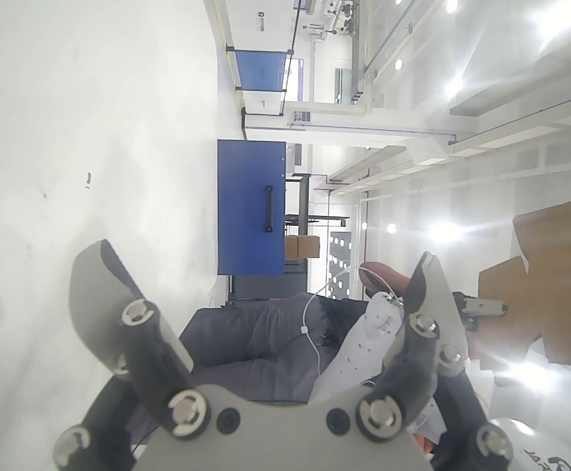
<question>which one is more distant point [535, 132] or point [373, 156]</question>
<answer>point [373, 156]</answer>
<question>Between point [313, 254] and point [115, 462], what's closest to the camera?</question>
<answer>point [115, 462]</answer>
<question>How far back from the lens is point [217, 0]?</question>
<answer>3.19 meters</answer>
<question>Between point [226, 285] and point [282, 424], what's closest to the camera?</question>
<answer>point [282, 424]</answer>
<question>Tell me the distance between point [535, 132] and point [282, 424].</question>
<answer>5.83 meters</answer>
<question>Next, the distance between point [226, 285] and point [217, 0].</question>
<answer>3.93 meters</answer>
